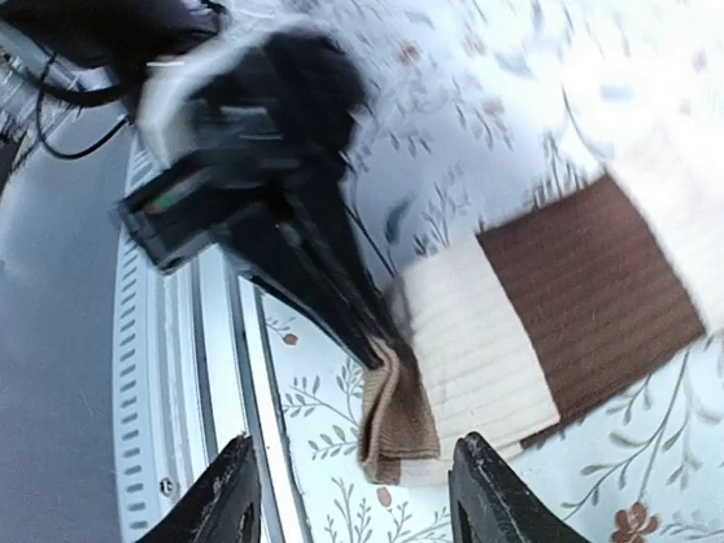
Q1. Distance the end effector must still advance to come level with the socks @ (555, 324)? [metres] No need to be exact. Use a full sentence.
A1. Along where the gripper points, the separation between its tips and the socks @ (555, 324) is 0.05 metres.

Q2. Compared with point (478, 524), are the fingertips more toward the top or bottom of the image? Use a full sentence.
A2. The fingertips are closer to the top edge than point (478, 524).

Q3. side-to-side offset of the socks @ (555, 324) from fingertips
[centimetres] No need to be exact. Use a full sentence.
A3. Seen from the wrist camera, the socks @ (555, 324) is offset from the fingertips by 7 centimetres to the right.

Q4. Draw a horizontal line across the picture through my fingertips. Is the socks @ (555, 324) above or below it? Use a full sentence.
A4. In the picture, the socks @ (555, 324) is above the fingertips.

